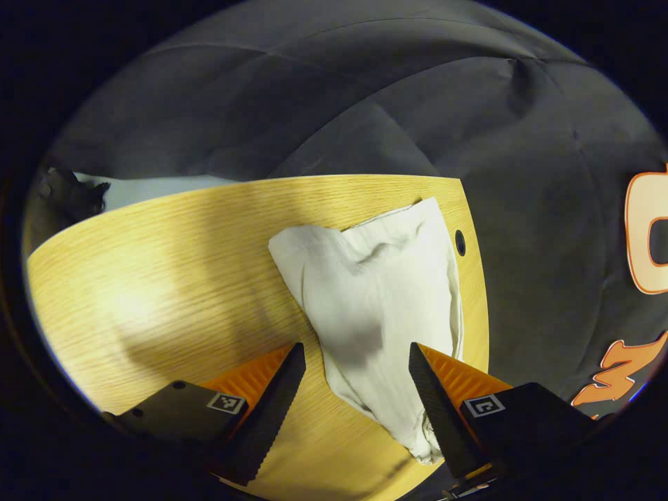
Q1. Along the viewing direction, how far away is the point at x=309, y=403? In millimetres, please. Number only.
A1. 133

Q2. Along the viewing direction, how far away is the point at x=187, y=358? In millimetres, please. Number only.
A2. 95

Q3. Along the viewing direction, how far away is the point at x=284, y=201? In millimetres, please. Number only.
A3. 156

